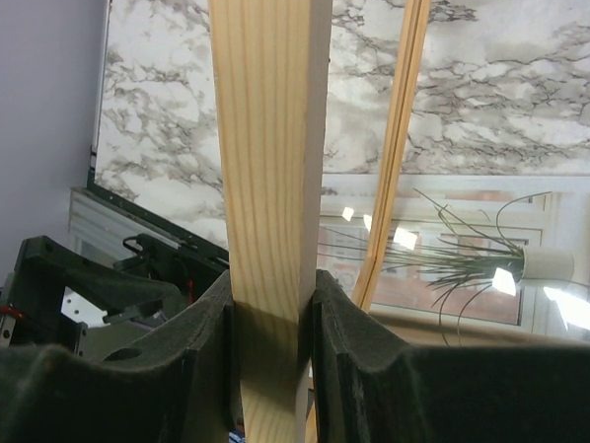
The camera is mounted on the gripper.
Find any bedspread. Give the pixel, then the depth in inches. I don't see any bedspread in this image.
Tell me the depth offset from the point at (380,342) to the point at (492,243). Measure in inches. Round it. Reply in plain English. The gap is 14 in.
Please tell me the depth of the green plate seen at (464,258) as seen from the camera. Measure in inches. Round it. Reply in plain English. I don't see a green plate.
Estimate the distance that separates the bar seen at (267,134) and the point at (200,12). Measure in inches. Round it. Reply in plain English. I get 22 in.
